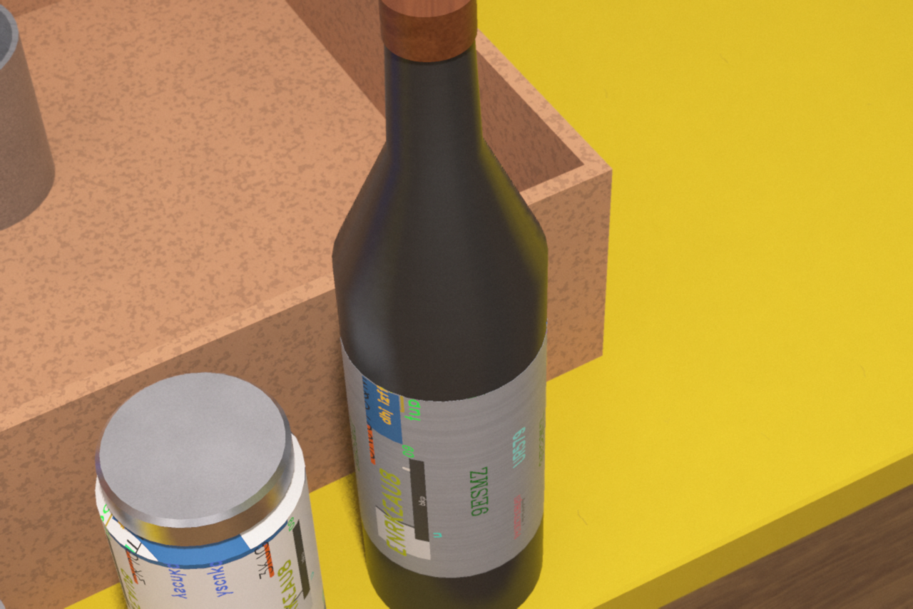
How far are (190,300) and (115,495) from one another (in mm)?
257

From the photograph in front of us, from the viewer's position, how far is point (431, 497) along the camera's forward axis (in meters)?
0.649

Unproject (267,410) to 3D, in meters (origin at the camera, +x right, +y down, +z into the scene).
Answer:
(-0.068, 0.038, 0.621)

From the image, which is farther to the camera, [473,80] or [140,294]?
[140,294]

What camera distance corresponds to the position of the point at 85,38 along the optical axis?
98.6 cm

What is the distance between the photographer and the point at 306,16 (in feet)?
3.223

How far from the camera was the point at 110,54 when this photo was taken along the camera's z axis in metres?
0.976

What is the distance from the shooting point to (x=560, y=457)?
0.777 meters

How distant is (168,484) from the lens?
1.967ft

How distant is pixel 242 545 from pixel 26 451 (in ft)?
0.350

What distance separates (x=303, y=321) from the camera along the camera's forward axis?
69.0 cm

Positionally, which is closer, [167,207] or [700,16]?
[167,207]

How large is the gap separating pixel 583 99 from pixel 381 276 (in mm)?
390

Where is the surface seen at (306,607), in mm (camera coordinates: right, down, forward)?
(-57, 115, 659)

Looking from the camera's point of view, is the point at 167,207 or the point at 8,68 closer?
the point at 8,68

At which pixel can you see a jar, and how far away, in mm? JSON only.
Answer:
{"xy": [207, 498], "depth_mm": 595}

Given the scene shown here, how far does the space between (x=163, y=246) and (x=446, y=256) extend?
13.17 inches

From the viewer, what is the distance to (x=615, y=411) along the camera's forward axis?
794 mm
